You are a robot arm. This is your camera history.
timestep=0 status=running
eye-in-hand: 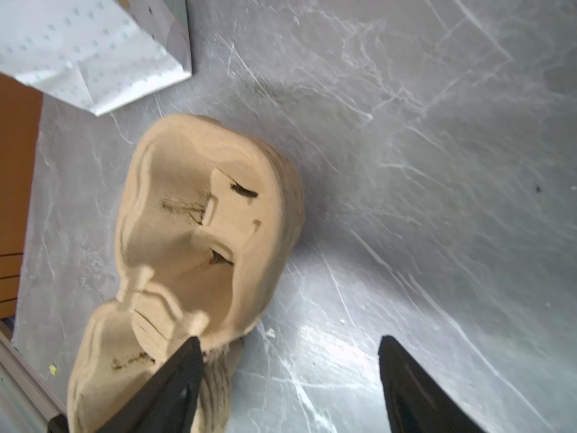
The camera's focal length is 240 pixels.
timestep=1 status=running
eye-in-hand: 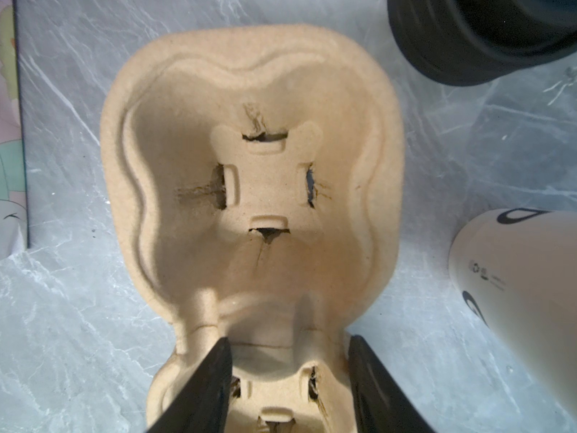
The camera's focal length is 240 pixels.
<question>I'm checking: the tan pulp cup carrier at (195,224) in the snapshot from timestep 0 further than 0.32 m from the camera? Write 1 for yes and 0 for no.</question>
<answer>0</answer>
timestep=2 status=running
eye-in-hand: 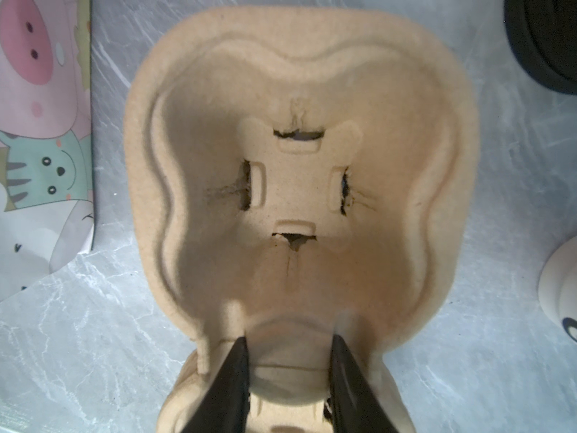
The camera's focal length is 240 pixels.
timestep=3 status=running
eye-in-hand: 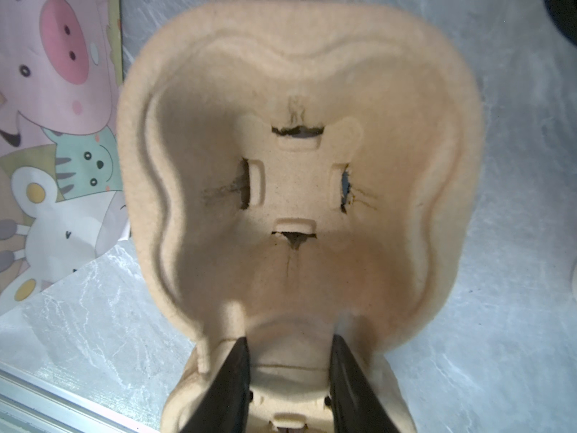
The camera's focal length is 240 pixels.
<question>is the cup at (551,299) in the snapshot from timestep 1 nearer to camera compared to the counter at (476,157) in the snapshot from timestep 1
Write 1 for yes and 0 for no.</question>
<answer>1</answer>
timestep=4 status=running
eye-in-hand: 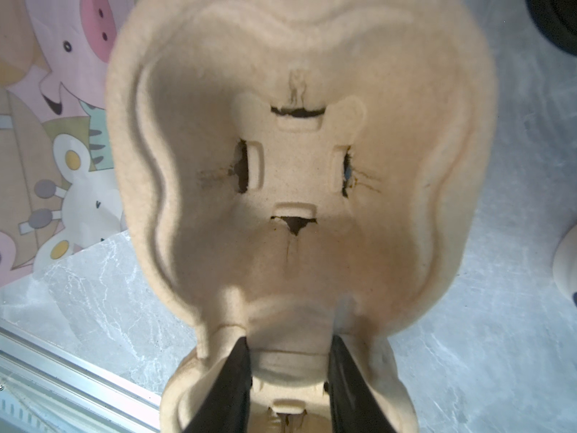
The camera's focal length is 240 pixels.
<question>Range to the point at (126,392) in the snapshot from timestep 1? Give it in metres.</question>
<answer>0.185 m</answer>
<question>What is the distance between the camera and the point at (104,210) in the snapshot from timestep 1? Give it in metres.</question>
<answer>0.157 m</answer>
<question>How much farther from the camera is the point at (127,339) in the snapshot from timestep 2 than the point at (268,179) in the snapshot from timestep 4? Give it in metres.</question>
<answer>0.042 m</answer>
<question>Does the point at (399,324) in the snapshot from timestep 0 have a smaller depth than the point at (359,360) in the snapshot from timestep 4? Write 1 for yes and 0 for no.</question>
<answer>0</answer>
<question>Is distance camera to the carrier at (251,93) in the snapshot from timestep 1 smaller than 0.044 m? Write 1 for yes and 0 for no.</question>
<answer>0</answer>
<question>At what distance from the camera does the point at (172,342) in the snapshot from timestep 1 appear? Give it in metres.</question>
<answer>0.175 m</answer>
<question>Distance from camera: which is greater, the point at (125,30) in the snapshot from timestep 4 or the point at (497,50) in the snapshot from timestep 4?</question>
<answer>the point at (497,50) in the snapshot from timestep 4</answer>
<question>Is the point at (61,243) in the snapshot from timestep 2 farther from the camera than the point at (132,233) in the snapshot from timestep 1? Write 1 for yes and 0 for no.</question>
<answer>1</answer>
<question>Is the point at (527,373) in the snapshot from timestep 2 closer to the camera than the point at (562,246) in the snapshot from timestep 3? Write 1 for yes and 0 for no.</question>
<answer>0</answer>
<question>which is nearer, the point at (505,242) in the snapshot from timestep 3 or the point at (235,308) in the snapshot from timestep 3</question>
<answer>the point at (235,308) in the snapshot from timestep 3</answer>
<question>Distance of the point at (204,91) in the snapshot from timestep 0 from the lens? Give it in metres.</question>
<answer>0.205 m</answer>
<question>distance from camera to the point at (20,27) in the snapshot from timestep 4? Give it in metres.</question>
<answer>0.078 m</answer>
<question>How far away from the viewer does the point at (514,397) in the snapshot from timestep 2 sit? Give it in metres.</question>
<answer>0.162 m</answer>
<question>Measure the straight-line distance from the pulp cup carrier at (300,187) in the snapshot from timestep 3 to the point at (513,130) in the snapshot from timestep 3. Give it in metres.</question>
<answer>0.109 m</answer>
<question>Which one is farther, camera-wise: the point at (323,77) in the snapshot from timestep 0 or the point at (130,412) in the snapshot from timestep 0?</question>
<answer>the point at (323,77) in the snapshot from timestep 0</answer>
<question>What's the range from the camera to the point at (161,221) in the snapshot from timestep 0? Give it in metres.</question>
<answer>0.156 m</answer>
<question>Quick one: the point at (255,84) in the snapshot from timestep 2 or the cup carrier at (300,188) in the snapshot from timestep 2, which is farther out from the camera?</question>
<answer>the cup carrier at (300,188) in the snapshot from timestep 2</answer>
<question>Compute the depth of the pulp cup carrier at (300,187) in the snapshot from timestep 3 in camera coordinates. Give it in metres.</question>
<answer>0.114 m</answer>
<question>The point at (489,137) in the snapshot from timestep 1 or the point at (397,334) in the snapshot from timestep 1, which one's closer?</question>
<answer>the point at (489,137) in the snapshot from timestep 1</answer>
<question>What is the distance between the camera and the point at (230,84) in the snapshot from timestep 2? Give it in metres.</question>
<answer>0.076 m</answer>
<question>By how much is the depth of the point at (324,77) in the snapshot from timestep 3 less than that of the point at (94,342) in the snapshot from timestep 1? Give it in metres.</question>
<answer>0.108 m</answer>
